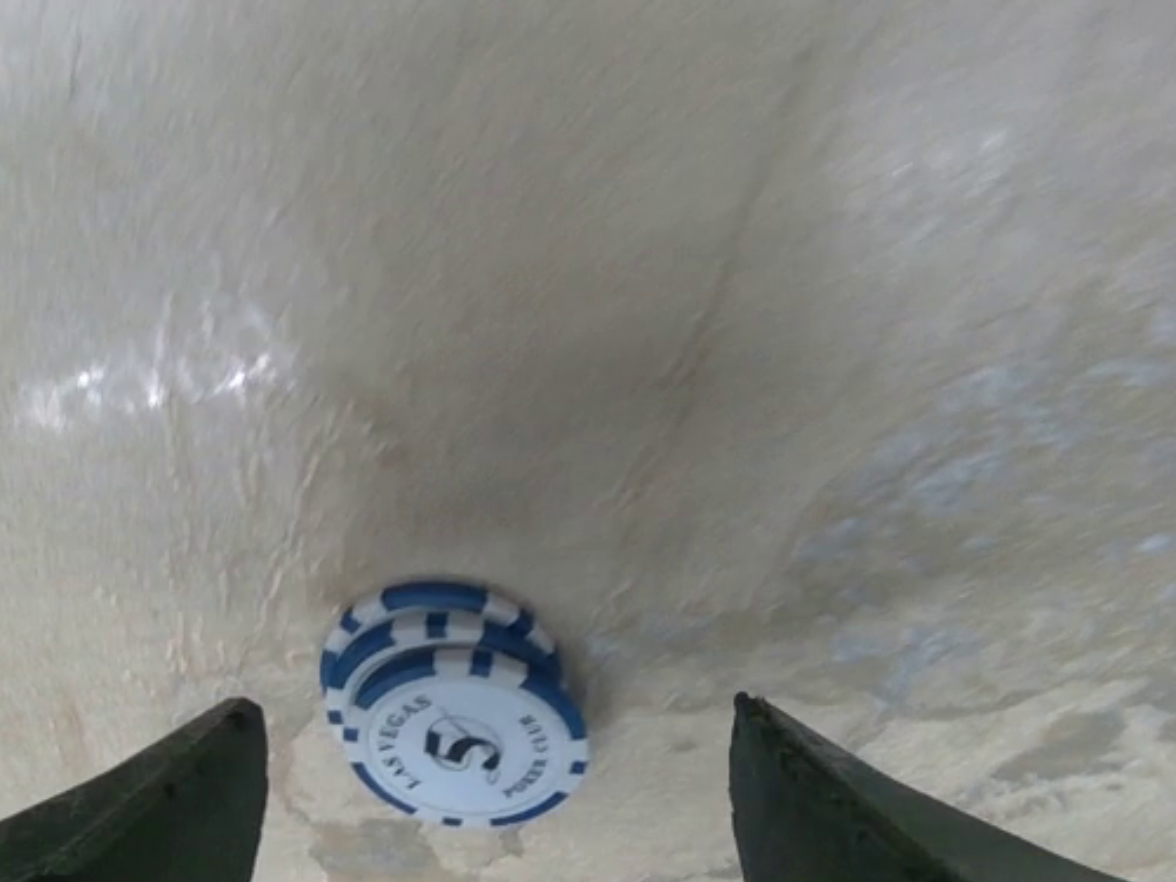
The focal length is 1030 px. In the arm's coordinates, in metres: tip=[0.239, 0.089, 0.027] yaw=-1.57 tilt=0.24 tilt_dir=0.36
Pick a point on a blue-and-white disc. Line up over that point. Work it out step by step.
Blue-and-white disc: pixel (464, 746)
Where the gripper would land: (502, 679)
Offset right in the image ≈ -0.007 m
Offset up in the image ≈ -0.015 m
Image right, in the arm's axes = (cos(yaw), sin(yaw)) = (cos(-1.57), sin(-1.57)) = (0.001, -1.000)
Image up, in the arm's axes = (-sin(yaw), cos(yaw)) = (1.000, 0.001)
Move = offset right * image right + offset up * image up = -0.007 * (0.001, -1.000) + (-0.015) * (1.000, 0.001) = (-0.015, 0.007) m
New position = tip + move = (0.239, 0.089) + (-0.015, 0.007) = (0.224, 0.096) m
Distance to move = sqrt((-0.015)^2 + 0.007^2) = 0.017 m
Already lined up (within 0.02 m)? 0.017 < 0.02, so yes
